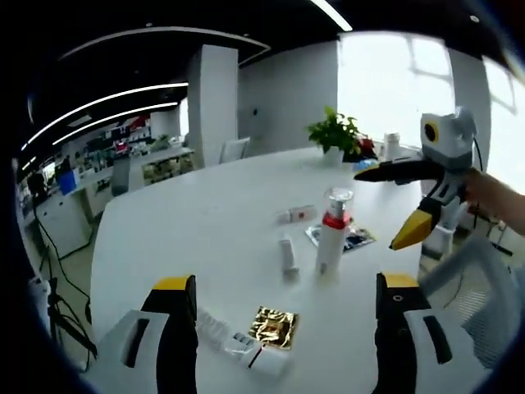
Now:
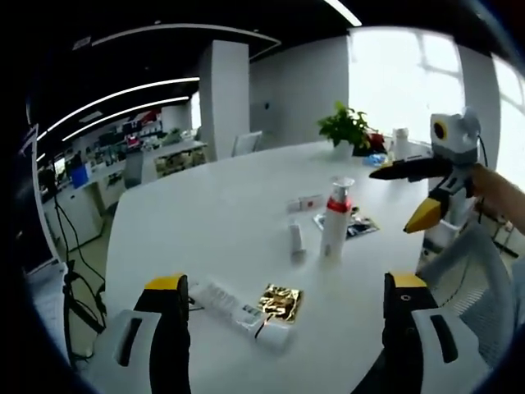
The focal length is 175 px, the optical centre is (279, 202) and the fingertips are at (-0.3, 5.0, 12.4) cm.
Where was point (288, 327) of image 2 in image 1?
[284, 355]
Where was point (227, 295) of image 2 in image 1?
[215, 322]
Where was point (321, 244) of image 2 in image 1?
[317, 261]
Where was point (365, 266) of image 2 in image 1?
[362, 282]
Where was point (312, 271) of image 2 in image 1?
[307, 291]
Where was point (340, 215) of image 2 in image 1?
[338, 231]
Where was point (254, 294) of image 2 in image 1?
[245, 318]
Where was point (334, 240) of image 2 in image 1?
[330, 257]
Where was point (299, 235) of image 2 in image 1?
[290, 251]
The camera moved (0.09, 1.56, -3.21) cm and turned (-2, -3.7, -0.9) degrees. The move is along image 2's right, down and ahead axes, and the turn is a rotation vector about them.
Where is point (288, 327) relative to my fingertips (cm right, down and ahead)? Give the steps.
In image 1: (284, 355)
Lens distortion: too large to triangulate
Estimated depth ≈ 18.8 cm
Right of the camera ≈ 1.1 cm
Down from the camera ≈ 16.7 cm
Offset = (right, down, depth) − fingertips = (1.1, 16.7, 18.8) − (-0.3, 5.0, 12.4) = (1.4, 11.7, 6.4) cm
Between the fingers? no
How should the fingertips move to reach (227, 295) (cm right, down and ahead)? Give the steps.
In image 1: (215, 322)
Lens distortion: too large to triangulate
Estimated depth ≈ 23.7 cm
Right of the camera ≈ -8.2 cm
Down from the camera ≈ 14.7 cm
Offset = (right, down, depth) − fingertips = (-8.2, 14.7, 23.7) − (-0.3, 5.0, 12.4) = (-7.9, 9.7, 11.3) cm
Between the fingers? no
